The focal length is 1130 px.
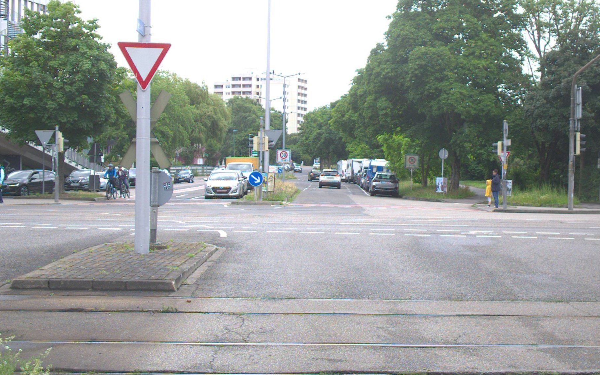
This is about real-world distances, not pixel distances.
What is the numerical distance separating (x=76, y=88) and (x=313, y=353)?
4267 cm

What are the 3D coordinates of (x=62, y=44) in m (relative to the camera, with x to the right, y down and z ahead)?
(-11.11, -6.62, 52.70)

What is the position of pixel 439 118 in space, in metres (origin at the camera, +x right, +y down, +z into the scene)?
(8.39, -4.08, 67.55)

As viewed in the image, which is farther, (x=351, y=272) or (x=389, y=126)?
(x=389, y=126)

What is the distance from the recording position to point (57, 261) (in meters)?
16.7

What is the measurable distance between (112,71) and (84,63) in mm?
1299

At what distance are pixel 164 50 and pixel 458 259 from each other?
18.2 ft

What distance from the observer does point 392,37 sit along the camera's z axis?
71919 mm

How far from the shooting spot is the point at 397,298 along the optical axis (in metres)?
13.5

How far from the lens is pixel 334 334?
1042 centimetres

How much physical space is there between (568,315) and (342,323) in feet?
8.85

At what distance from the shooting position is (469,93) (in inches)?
2500

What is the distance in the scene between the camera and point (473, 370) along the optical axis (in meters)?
8.73

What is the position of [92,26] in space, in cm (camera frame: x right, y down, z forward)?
(-951, -730, 5153)

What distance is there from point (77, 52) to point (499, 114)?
83.2ft

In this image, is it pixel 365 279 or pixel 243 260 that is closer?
pixel 365 279

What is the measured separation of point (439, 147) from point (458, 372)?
199 ft

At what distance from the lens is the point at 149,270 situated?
14932mm

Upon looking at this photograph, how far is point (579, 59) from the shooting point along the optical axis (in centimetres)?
6173

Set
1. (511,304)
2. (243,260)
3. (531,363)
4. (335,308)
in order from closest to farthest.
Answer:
(531,363), (335,308), (511,304), (243,260)

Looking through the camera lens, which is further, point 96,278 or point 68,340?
point 96,278

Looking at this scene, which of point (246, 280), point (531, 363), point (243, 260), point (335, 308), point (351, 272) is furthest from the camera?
point (243, 260)

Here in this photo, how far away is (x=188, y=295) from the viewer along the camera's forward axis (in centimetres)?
1339
